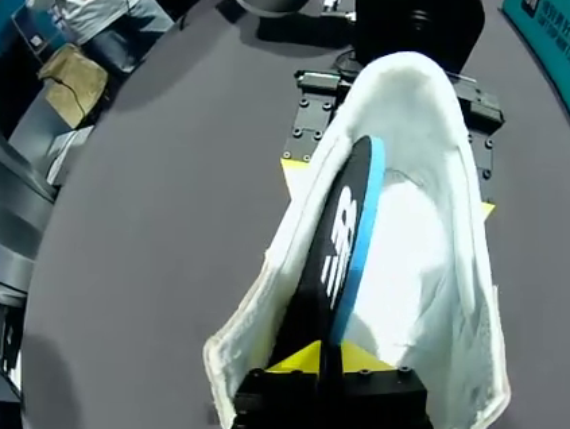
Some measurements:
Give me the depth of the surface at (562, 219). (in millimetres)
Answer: 152mm
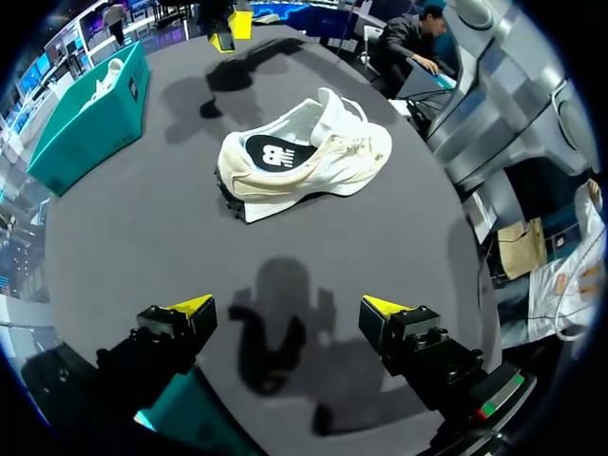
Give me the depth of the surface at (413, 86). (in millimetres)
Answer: 823mm
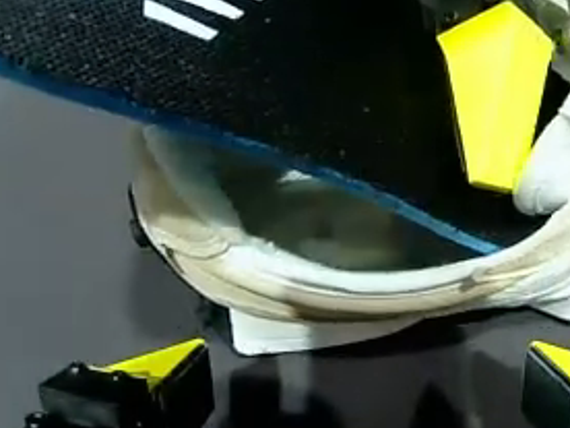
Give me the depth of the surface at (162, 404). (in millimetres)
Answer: 79mm
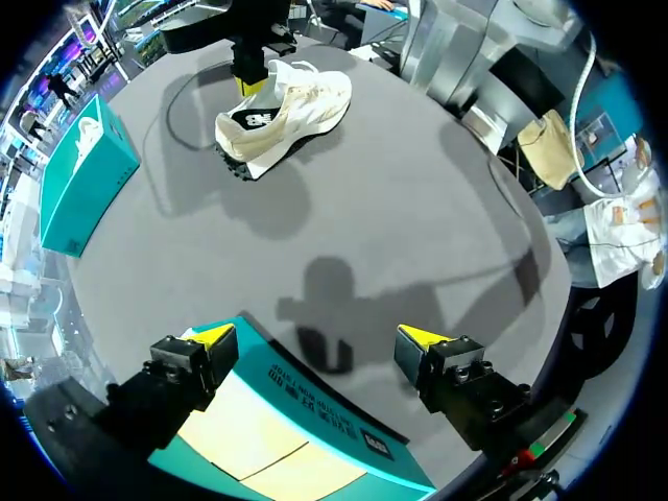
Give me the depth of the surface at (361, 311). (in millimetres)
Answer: 305mm
